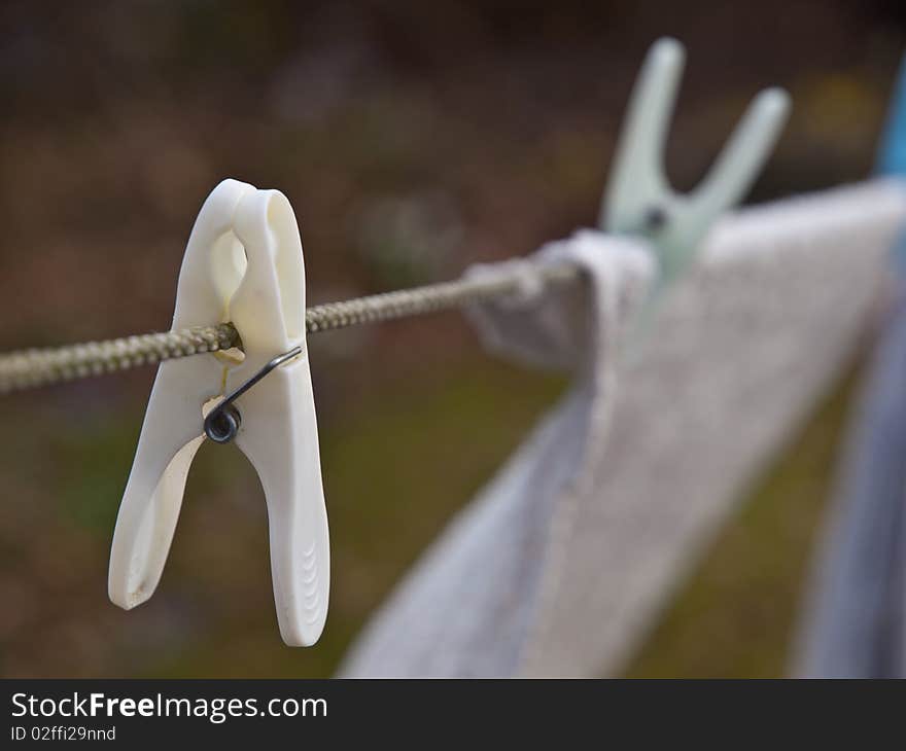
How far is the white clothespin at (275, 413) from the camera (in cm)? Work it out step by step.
Opposite edges: (231, 179), (137, 607)
Real size ≈ 7.3 cm
Size in pixels = sqrt((231 - 137)^2 + (607 - 179)^2) = 438 px
Focal length ≈ 3220 px
Distance = focal length * real size / size in pixels = 3220 * 7.3 / 438 = 53.7 cm
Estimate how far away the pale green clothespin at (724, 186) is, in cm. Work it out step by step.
Opposite edges: (758, 94), (673, 276)
Real size ≈ 4.1 cm
Size in pixels = sqrt((758 - 673)^2 + (276 - 94)^2) = 201 px
Distance = focal length * real size / size in pixels = 3220 * 4.1 / 201 = 65.7 cm
